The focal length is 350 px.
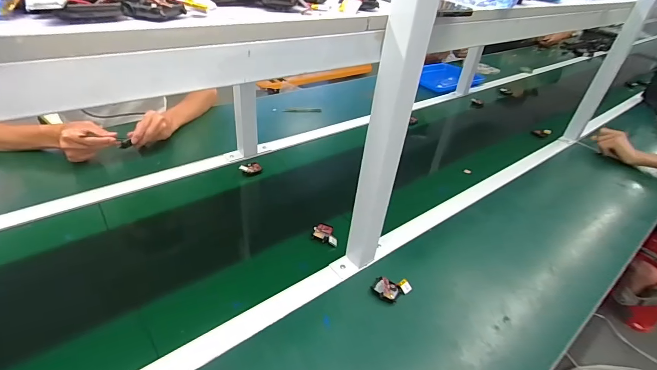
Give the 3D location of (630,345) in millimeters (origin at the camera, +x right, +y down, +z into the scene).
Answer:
(1063, 564, 1214)

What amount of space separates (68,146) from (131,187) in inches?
6.38

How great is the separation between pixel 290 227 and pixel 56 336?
87.1 cm

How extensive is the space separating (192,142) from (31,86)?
2.400 ft

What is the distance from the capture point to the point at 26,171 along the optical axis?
0.852 m

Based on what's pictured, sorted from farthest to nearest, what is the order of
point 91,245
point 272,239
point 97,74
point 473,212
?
point 91,245
point 272,239
point 473,212
point 97,74

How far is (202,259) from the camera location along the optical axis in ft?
4.180

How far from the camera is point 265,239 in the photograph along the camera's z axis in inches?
39.12

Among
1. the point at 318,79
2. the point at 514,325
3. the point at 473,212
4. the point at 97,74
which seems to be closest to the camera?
the point at 97,74

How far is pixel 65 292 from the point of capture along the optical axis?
1128 mm

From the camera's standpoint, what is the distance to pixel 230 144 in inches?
37.55

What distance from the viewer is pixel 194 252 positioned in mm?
1268

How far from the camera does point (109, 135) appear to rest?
780 millimetres

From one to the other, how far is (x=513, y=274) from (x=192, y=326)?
21.57 inches

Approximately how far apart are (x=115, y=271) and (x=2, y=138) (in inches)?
23.21

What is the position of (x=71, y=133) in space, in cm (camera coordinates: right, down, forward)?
(-54.3, -10.9, 73.0)

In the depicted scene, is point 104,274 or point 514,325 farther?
point 104,274

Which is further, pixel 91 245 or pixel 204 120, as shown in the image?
pixel 91 245

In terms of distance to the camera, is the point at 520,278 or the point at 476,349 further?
the point at 520,278

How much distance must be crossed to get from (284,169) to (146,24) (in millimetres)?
635

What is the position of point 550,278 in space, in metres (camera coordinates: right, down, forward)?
(0.405, 0.170, 0.629)

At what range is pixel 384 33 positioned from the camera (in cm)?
41.9

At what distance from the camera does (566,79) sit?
78.27 inches
